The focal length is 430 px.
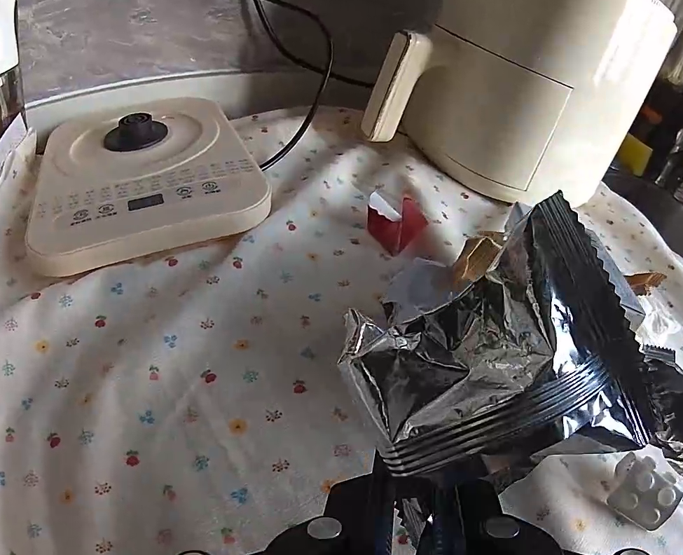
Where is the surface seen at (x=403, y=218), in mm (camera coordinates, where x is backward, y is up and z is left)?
(-291, 41, -41)

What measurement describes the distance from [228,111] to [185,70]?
0.227ft

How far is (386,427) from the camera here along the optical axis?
0.087 meters

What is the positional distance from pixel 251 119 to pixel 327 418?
32.3 cm

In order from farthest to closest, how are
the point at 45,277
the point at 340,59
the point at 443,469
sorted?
the point at 340,59
the point at 45,277
the point at 443,469

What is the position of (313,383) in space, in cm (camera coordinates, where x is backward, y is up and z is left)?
(-21.2, -5.3, 1.5)

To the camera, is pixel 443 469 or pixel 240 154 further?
pixel 240 154

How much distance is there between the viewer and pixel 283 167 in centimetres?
36.1

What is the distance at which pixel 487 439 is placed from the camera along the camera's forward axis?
3.04 inches

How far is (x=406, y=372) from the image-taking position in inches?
3.61

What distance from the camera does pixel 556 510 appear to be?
165 mm

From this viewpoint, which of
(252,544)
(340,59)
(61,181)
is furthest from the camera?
(340,59)

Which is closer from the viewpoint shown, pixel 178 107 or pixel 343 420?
pixel 343 420

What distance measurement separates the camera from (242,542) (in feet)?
0.481

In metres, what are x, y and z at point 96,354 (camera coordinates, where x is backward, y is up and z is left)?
(-0.199, -0.035, 0.131)

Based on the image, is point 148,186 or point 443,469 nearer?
point 443,469

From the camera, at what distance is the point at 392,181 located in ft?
1.196

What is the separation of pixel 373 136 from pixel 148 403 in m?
0.301

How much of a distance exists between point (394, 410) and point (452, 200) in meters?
0.311

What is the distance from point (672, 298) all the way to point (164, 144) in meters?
0.487

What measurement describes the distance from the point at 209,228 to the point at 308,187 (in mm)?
96

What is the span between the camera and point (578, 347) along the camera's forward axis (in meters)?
0.079

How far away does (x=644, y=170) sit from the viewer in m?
0.628
